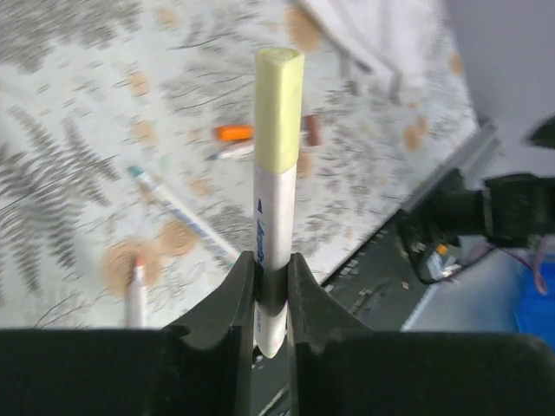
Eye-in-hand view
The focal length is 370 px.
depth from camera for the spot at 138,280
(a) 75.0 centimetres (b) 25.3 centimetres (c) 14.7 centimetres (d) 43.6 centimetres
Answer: b
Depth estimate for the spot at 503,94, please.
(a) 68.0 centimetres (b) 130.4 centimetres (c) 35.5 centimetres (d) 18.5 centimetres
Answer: a
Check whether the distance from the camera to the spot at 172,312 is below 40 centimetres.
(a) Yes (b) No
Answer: a
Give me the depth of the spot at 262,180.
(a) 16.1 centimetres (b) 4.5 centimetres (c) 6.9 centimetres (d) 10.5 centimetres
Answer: d
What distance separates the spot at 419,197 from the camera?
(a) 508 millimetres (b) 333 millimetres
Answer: a
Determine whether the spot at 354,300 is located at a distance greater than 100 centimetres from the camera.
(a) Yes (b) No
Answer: b
